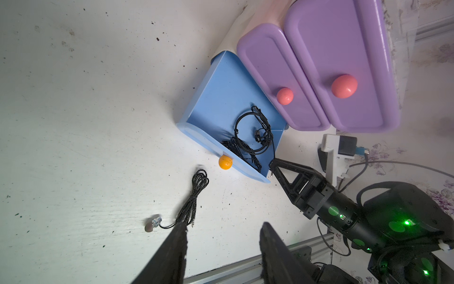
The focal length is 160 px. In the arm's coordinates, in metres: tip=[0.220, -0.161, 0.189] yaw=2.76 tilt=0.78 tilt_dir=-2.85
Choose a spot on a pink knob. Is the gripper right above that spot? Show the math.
Pink knob: at (344, 86)
Spot straight below the gripper: (150, 174)
Gap right in the picture ≈ 0.144 m
Gap up in the picture ≈ 0.101 m
Picture right, in the arm's axes = (cos(yaw), sin(yaw)) = (cos(2.76), sin(2.76)) = (-0.928, 0.372)
Picture up, in the arm's axes = (-sin(yaw), cos(yaw)) = (-0.372, -0.928)
Move = gap right × picture right + gap up × picture up = 0.144 × (-0.928, 0.372) + 0.101 × (-0.372, -0.928) = (-0.171, -0.040) m
Target = tip + move = (0.220, -0.161) + (-0.171, -0.040) = (0.049, -0.201) m
Distance to move = √((-0.171)² + (-0.040)²) = 0.176 m
Lined up (within 0.02 m)? 0.176 ≥ 0.02, so no
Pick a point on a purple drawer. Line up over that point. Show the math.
Purple drawer: at (265, 53)
Spot straight below the gripper: (150, 174)
Gap right in the picture ≈ 0.101 m
Gap up in the picture ≈ 0.146 m
Picture right, in the arm's axes = (cos(yaw), sin(yaw)) = (cos(2.76), sin(2.76)) = (-0.928, 0.372)
Picture up, in the arm's axes = (-sin(yaw), cos(yaw)) = (-0.372, -0.928)
Move = gap right × picture right + gap up × picture up = 0.101 × (-0.928, 0.372) + 0.146 × (-0.372, -0.928) = (-0.148, -0.098) m
Target = tip + move = (0.220, -0.161) + (-0.148, -0.098) = (0.072, -0.259) m
Distance to move = √((-0.148)² + (-0.098)²) = 0.178 m
Lined up already (within 0.02 m)? 0.178 ≥ 0.02, so no
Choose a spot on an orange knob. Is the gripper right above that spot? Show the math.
Orange knob: at (226, 162)
Spot straight below the gripper: (150, 174)
Gap right in the picture ≈ 0.098 m
Gap up in the picture ≈ 0.014 m
Picture right, in the arm's axes = (cos(yaw), sin(yaw)) = (cos(2.76), sin(2.76)) = (-0.928, 0.372)
Picture up, in the arm's axes = (-sin(yaw), cos(yaw)) = (-0.372, -0.928)
Move = gap right × picture right + gap up × picture up = 0.098 × (-0.928, 0.372) + 0.014 × (-0.372, -0.928) = (-0.096, 0.023) m
Target = tip + move = (0.220, -0.161) + (-0.096, 0.023) = (0.124, -0.138) m
Distance to move = √((-0.096)² + 0.023²) = 0.099 m
Lined up (within 0.02 m)? 0.099 ≥ 0.02, so no
